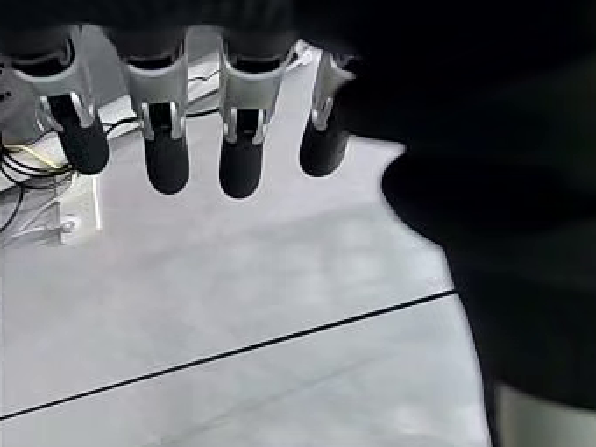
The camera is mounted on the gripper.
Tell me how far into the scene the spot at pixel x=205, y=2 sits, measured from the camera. 2.4 in
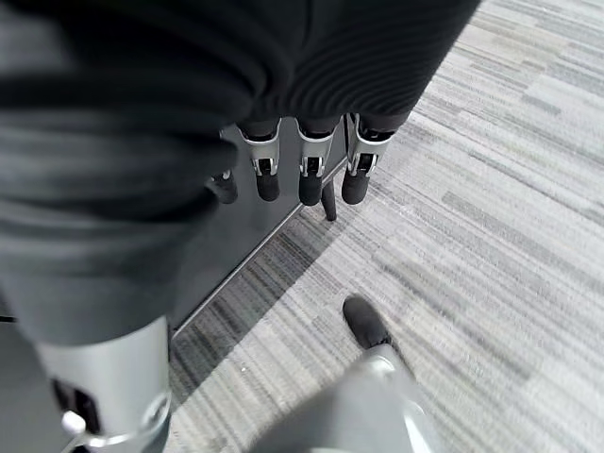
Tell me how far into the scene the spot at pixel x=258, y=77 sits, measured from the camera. 2.5 in
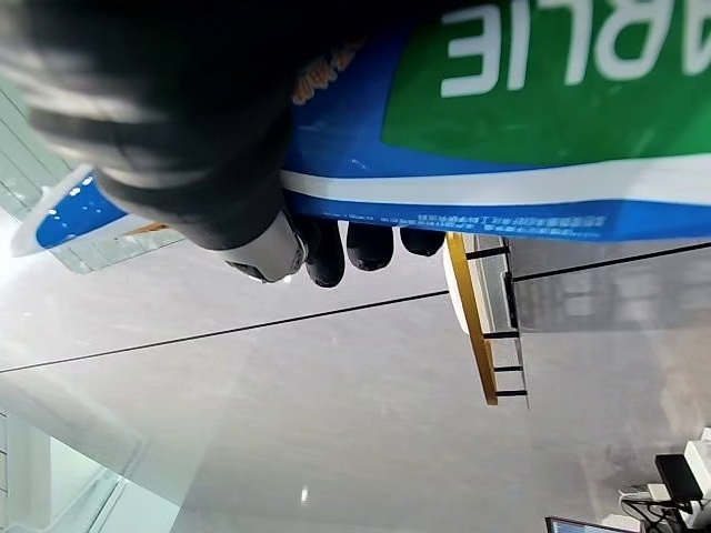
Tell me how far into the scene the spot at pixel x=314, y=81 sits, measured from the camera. 3.2 in
